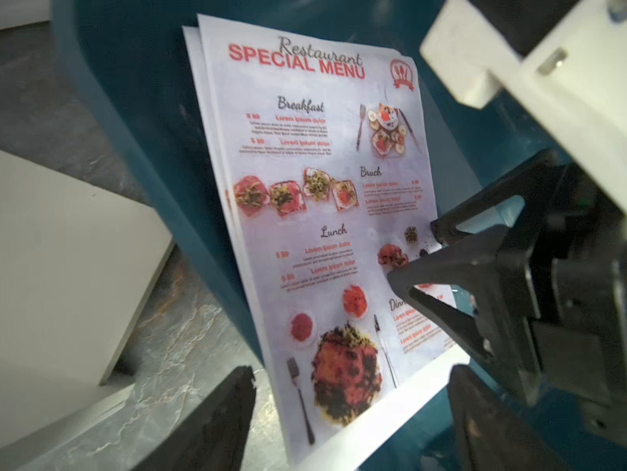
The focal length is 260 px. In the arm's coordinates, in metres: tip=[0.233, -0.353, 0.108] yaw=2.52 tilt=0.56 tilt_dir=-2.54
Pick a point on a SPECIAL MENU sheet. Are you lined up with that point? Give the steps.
SPECIAL MENU sheet: at (312, 112)
Going straight down, the gripper lands at: (327, 339)
Gap right in the picture ≈ -0.006 m
Gap up in the picture ≈ 0.122 m
Picture right, in the arm's axes = (cos(yaw), sin(yaw)) = (cos(2.52), sin(2.52)) = (-0.813, 0.582)
Picture up, in the arm's axes = (-sin(yaw), cos(yaw)) = (-0.582, -0.813)
Move = gap right × picture right + gap up × picture up = -0.006 × (-0.813, 0.582) + 0.122 × (-0.582, -0.813) = (-0.066, -0.103) m
Target = tip + move = (0.233, -0.353) + (-0.066, -0.103) = (0.167, -0.456) m
Distance to move = √((-0.066)² + (-0.103)²) = 0.122 m
Lined up (within 0.02 m)? 0.122 ≥ 0.02, so no
